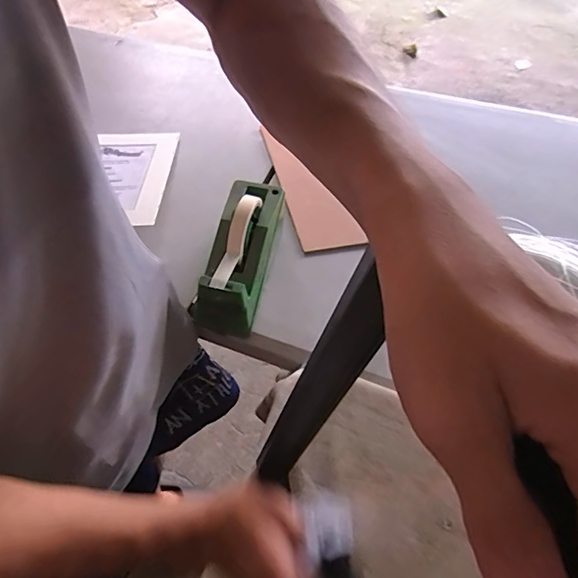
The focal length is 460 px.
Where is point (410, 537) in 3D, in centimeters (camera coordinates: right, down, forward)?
(11.2, 23.6, 47.5)

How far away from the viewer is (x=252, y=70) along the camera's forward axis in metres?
0.257

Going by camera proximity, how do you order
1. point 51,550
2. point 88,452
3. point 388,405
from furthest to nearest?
point 388,405 → point 88,452 → point 51,550

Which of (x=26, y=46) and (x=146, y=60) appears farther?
(x=146, y=60)

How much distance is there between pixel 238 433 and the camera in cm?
128.8

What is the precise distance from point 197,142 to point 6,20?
772 millimetres

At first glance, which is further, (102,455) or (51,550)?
(102,455)

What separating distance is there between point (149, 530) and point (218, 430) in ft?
3.206

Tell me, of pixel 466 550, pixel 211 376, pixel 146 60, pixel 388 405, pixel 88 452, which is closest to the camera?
pixel 88 452

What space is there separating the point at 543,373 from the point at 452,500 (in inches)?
16.42

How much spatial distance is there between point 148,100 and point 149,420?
0.746m

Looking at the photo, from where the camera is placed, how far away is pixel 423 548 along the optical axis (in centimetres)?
47.1

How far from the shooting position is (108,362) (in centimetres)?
38.6

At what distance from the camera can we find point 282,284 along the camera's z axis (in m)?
0.677

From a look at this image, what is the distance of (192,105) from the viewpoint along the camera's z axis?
3.217 ft

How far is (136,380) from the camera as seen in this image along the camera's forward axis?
0.460m

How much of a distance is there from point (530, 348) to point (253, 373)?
4.169 feet

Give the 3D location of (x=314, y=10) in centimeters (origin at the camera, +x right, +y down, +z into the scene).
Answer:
(1.2, -14.0, 22.6)

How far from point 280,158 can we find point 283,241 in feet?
0.707

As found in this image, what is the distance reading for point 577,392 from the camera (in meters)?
0.127

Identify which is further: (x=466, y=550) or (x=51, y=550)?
(x=466, y=550)

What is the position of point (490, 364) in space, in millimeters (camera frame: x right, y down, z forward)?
(54, 20, 136)

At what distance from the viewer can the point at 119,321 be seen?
1.240ft
